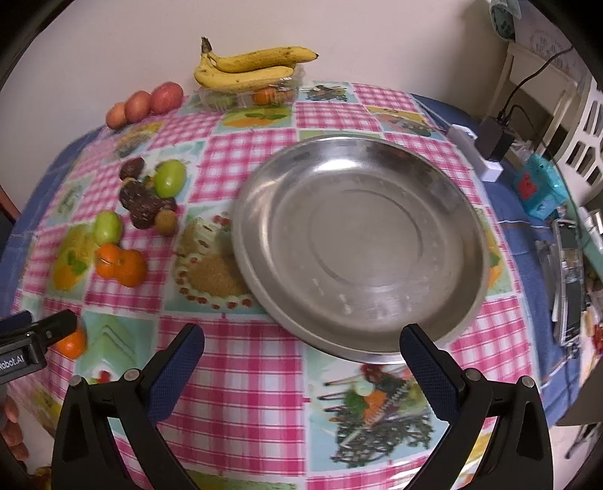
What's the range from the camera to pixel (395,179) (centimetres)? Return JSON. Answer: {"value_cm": 24.0}
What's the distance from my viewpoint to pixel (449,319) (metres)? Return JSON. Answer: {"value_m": 0.152}
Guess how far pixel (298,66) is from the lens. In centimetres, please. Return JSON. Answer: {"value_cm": 31.7}
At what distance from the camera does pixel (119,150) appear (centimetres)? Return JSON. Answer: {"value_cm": 30.0}
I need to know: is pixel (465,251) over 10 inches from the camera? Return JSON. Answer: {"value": false}
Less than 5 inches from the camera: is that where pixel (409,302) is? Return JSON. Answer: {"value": false}
